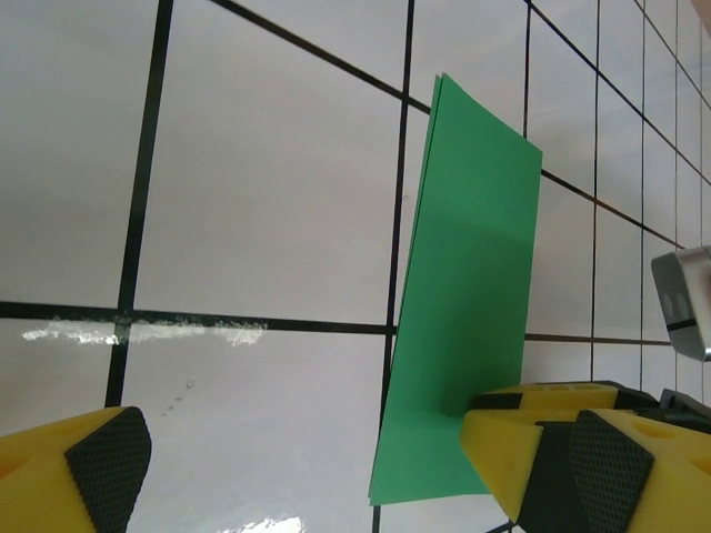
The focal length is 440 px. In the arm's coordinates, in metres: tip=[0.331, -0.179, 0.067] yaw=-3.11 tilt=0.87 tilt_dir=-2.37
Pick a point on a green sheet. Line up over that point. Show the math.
Green sheet: pixel (464, 297)
Where the gripper would land: (237, 389)
Error right in the picture ~ 0.116 m
Error up in the picture ~ 0.030 m
Picture right, in the arm's axes = (cos(yaw), sin(yaw)) = (cos(-3.11), sin(-3.11)) = (-1.000, -0.032)
Picture up, in the arm's axes = (-sin(yaw), cos(yaw)) = (0.032, -1.000)
Move = error right * picture right + error up * picture up = 0.116 * (-1.000, -0.032) + 0.030 * (0.032, -1.000) = (-0.115, -0.034) m
Goal = tip + move = (0.331, -0.179) + (-0.115, -0.034) = (0.216, -0.213) m
Length of the move = sqrt((-0.115)**2 + (-0.034)**2) = 0.120 m
Lined up already (within 0.02 m)? 0.120 >= 0.02, so no
